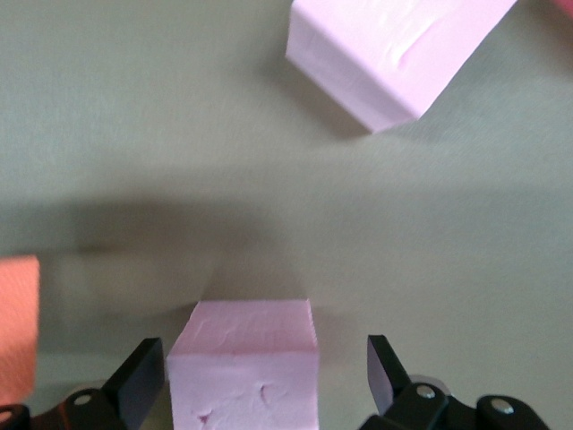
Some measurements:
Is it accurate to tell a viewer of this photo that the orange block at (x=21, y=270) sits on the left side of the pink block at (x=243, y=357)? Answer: Yes.
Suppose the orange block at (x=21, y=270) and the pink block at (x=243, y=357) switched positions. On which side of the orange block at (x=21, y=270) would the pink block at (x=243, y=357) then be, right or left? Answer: Left.
